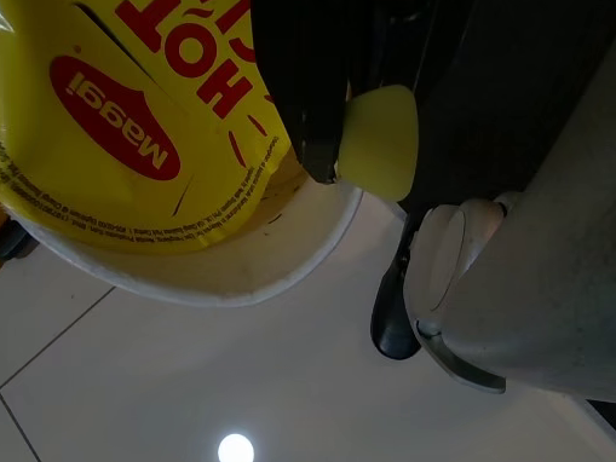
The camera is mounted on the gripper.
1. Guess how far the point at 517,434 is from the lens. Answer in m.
I'd say 0.556 m.
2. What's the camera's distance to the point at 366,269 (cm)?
Depth: 61.3 cm.
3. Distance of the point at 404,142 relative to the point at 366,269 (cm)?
~54.0 cm
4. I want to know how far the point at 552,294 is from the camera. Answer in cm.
Close to 17.2 cm.
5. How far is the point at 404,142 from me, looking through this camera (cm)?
Roughly 8.0 cm.
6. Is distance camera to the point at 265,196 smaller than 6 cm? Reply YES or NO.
NO
